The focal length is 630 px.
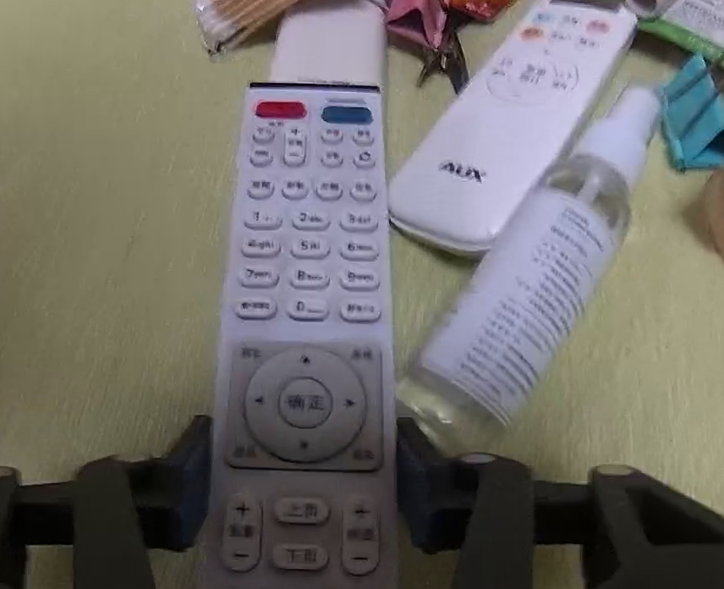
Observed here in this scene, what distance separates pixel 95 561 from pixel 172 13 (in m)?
0.300

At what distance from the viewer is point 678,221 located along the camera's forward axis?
185 mm

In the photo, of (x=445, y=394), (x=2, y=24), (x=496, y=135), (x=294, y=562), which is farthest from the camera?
(x=2, y=24)

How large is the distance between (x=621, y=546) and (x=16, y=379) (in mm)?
183

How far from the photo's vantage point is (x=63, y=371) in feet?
0.604

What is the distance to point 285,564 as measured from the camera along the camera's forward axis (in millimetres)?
113

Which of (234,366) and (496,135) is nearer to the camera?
(234,366)

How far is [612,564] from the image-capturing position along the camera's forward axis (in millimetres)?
69

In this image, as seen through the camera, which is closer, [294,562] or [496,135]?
[294,562]

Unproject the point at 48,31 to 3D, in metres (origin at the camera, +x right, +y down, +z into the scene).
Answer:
(-0.177, -0.152, 0.315)

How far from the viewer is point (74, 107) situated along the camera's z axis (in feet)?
0.866

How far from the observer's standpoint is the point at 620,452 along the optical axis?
150 millimetres

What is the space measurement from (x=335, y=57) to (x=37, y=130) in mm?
140

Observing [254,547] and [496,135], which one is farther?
[496,135]

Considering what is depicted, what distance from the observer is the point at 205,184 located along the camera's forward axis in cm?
22.2

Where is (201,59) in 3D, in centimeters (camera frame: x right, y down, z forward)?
(-7.1, -10.6, 26.8)

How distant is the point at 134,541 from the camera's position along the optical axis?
71 millimetres

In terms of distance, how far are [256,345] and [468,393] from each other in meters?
0.052

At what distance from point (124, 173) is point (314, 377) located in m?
0.142

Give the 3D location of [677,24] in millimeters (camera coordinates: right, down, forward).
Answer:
(126, -105, 214)

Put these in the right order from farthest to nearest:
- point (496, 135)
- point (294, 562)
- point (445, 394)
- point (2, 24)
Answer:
1. point (2, 24)
2. point (496, 135)
3. point (445, 394)
4. point (294, 562)

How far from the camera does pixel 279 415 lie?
129 millimetres

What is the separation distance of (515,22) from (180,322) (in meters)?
0.189
